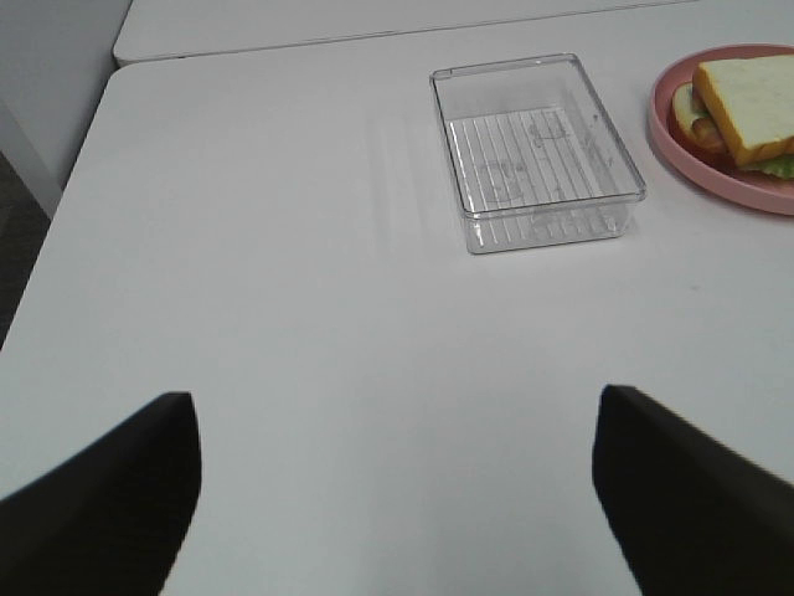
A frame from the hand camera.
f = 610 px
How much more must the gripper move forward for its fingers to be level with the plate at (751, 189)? 35.2 cm ahead.
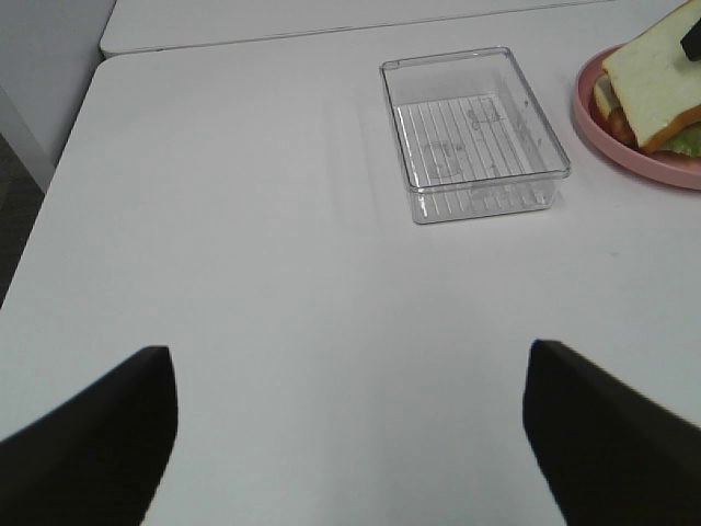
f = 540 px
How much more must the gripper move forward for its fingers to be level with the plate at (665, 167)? 35.1 cm ahead.
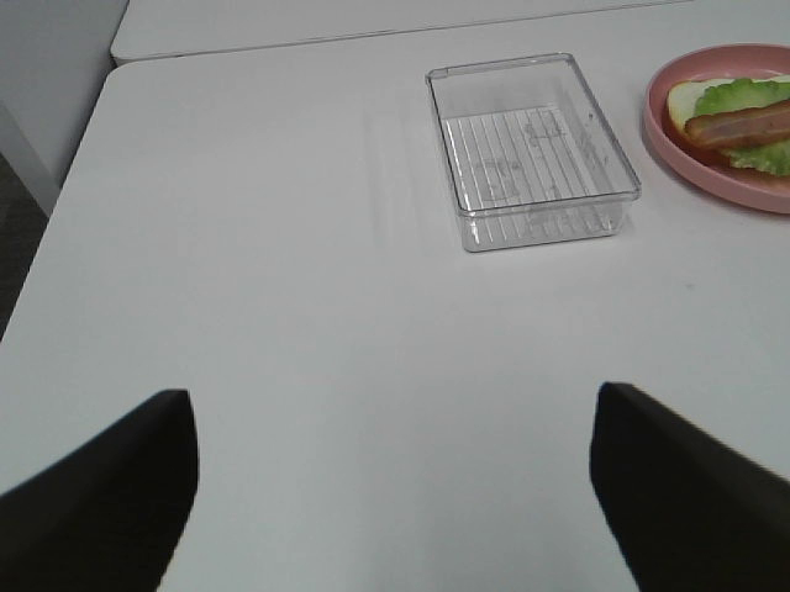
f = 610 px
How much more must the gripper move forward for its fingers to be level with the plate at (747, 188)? 35.1 cm ahead.
